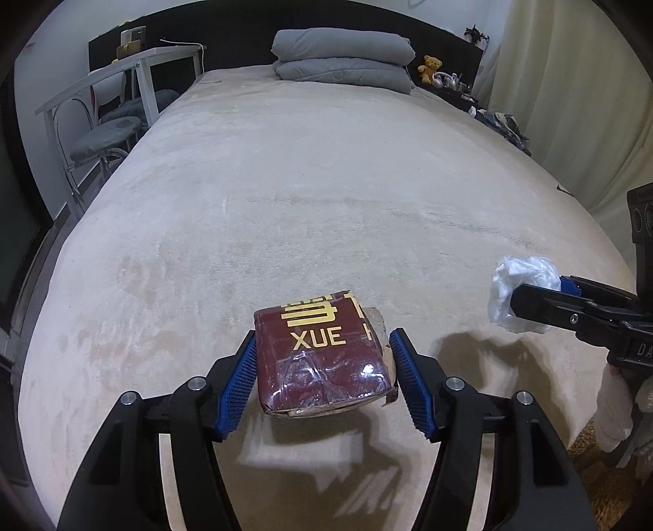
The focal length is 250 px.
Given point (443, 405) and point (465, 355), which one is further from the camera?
point (465, 355)

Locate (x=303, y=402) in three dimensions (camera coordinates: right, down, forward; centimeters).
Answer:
(-0.9, 4.6, 8.1)

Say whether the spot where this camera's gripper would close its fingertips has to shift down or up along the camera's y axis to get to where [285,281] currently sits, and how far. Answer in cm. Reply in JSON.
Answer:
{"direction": "up", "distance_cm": 2.8}

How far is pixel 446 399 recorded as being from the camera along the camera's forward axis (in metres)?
0.069

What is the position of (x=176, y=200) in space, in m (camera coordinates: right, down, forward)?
(-0.171, -0.082, 0.241)

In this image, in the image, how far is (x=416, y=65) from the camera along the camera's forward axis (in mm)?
1349

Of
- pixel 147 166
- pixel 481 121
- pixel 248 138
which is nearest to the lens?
pixel 147 166

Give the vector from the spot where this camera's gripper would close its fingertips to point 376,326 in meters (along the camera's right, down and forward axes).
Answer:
(0.024, -0.008, -0.010)

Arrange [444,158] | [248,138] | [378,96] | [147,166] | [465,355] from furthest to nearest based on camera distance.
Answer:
[378,96] → [444,158] → [248,138] → [147,166] → [465,355]

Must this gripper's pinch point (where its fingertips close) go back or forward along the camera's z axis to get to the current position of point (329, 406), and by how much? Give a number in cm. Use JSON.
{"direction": "back", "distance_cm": 4.7}

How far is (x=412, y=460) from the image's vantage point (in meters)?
0.131

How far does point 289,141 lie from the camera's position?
372mm

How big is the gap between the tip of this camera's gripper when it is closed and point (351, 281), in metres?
0.090

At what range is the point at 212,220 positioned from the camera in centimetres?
22.8

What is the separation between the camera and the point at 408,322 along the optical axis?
0.199 meters

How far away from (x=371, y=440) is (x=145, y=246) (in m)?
0.254

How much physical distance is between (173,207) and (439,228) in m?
0.306

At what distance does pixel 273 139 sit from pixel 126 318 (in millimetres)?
343

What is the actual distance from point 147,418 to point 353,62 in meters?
1.304

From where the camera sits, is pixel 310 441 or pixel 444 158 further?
pixel 444 158

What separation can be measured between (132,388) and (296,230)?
0.651 feet

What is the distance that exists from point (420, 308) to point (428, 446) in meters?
0.117

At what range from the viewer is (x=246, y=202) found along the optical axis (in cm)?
24.9

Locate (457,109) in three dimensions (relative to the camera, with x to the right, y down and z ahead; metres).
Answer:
(0.769, -0.971, 1.122)

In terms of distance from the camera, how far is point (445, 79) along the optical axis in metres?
1.368

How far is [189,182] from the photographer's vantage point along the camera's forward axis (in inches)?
10.49

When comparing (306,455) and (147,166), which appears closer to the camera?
(306,455)
